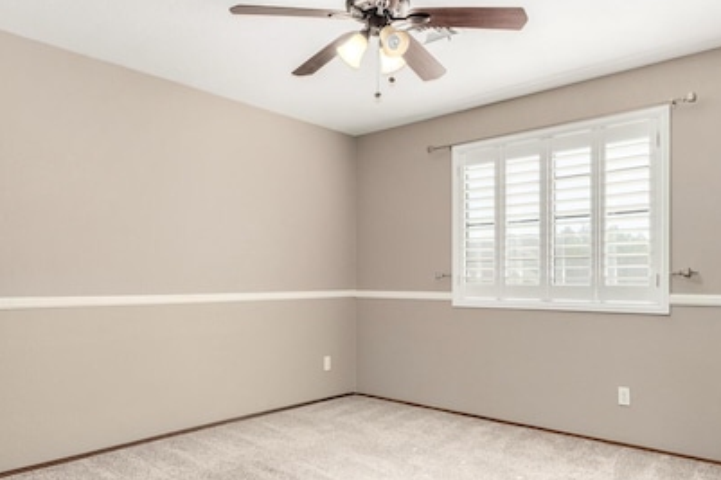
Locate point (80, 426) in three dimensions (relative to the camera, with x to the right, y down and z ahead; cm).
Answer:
(-175, 118, 345)

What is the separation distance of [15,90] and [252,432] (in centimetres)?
263

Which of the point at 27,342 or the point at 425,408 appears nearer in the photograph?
the point at 27,342

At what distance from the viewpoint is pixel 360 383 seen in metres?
5.24

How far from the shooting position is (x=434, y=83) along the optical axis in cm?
404

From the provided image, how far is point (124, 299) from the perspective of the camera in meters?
3.75

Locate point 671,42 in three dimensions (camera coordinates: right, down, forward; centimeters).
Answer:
(185, -116, 326)

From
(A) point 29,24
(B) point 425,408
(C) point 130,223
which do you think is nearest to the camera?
(A) point 29,24

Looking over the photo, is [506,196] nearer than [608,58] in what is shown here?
No

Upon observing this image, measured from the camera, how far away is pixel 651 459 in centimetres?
323

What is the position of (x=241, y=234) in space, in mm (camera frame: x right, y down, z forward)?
(-941, -31, 4464)

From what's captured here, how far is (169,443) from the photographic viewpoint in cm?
371

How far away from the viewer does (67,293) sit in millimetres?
3485

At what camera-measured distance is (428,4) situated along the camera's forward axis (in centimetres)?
292

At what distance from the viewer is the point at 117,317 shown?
12.2 feet

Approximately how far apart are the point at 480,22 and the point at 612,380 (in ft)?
8.36

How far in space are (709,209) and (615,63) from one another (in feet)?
3.65

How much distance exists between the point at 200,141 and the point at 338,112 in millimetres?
1186

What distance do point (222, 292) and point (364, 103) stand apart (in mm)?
1869

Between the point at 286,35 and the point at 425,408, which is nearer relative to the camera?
the point at 286,35

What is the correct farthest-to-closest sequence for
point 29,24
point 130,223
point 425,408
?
point 425,408 > point 130,223 > point 29,24

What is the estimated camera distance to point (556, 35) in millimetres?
3220

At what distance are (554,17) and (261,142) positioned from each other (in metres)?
2.52
